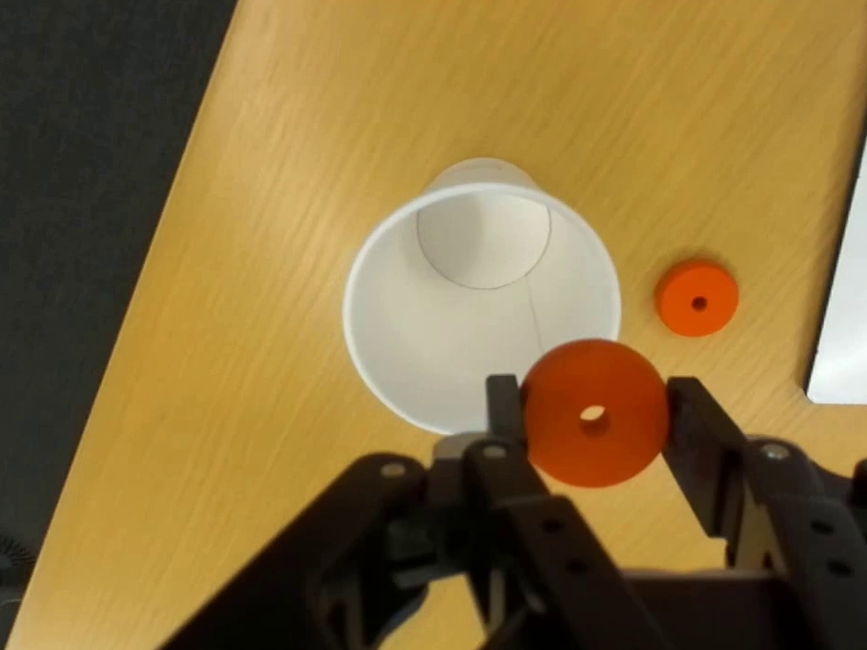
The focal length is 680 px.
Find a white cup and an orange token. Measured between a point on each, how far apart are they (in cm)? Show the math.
White cup: pixel (483, 275), depth ≈ 31.9 cm
Orange token: pixel (594, 389), depth ≈ 15.5 cm
Offset across the image ≈ 4.5 cm
Depth offset = 31.9 - 15.5 = 16.4 cm
Distance = √(offset across the image² + depth offset²) = √(4.5² + 16.4²) = 17.0 cm
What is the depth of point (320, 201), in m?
0.310
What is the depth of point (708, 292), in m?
0.310
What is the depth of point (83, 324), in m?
1.482
